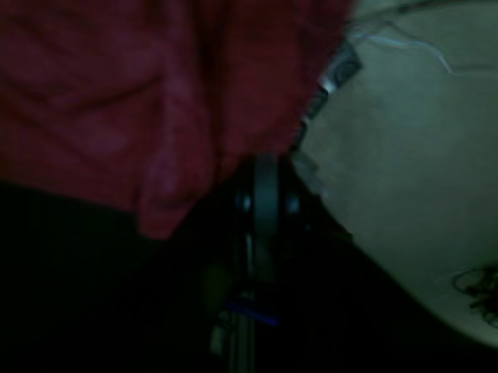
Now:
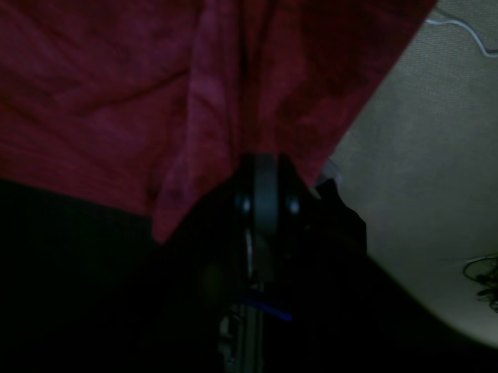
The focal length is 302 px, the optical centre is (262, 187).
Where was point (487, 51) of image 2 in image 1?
[452, 69]
